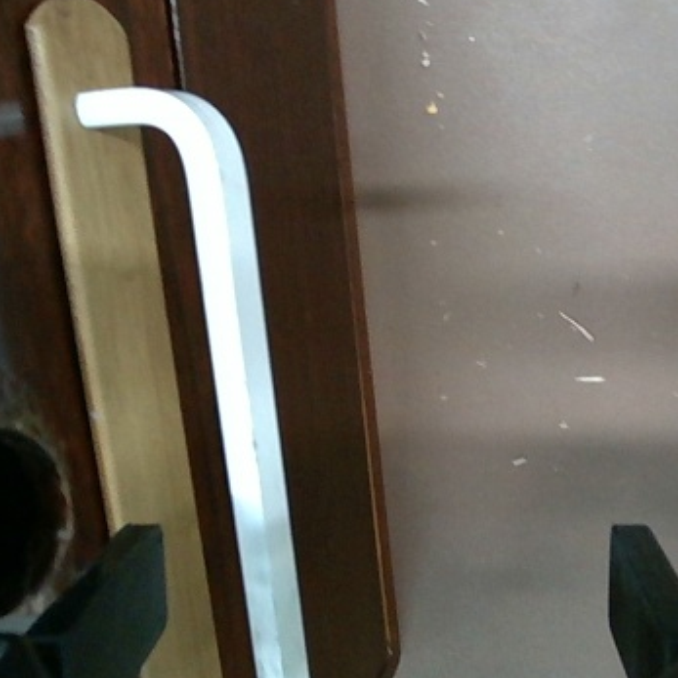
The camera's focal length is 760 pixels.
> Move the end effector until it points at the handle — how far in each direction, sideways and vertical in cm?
left: 3.4 cm and up: 7.6 cm
